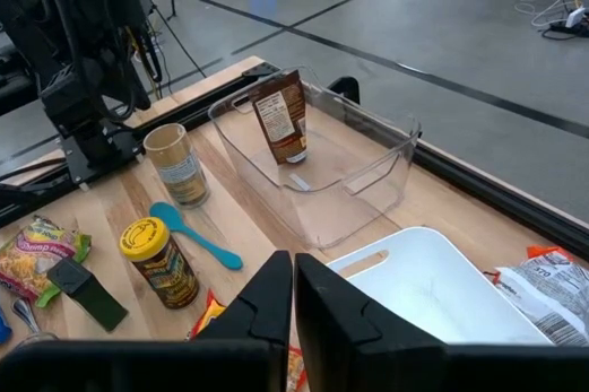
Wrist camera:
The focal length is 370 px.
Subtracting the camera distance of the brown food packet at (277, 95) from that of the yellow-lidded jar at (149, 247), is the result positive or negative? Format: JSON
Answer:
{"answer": "negative"}
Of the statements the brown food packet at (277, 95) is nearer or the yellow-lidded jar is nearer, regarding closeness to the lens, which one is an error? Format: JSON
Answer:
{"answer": "the brown food packet is nearer"}
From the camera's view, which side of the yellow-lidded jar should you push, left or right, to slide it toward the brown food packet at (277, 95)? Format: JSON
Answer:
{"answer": "left"}
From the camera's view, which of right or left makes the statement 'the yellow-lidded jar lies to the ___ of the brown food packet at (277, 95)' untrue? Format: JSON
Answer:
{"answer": "right"}
